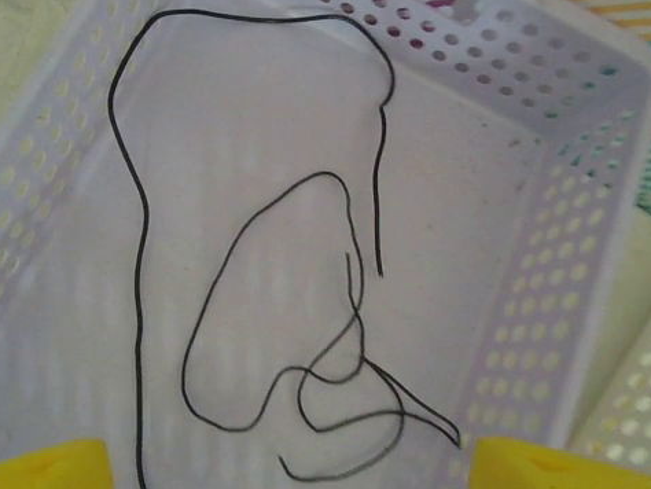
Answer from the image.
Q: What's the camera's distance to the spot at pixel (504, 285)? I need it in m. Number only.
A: 0.31
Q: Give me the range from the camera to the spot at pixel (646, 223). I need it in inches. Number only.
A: 14
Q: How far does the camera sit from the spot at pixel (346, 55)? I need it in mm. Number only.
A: 328
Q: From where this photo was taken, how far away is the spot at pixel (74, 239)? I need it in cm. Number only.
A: 27
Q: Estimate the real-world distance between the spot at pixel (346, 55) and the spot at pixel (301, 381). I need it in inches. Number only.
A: 8
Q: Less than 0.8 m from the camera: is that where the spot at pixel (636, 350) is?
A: yep
